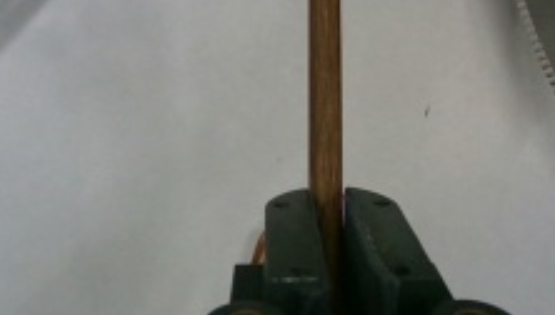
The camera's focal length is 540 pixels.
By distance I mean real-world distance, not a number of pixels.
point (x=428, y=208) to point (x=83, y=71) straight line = 12 cm
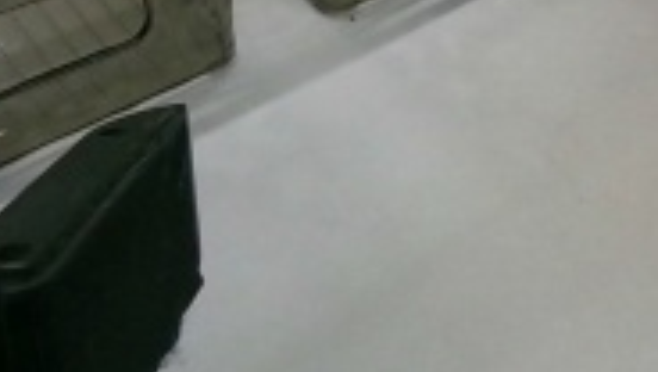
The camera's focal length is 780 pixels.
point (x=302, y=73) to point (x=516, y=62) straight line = 9 cm
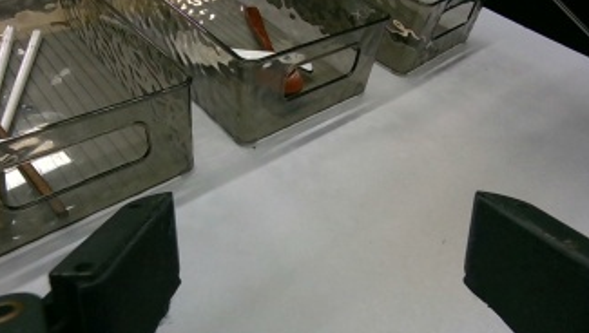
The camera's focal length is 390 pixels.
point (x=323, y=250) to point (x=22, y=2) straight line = 37 cm
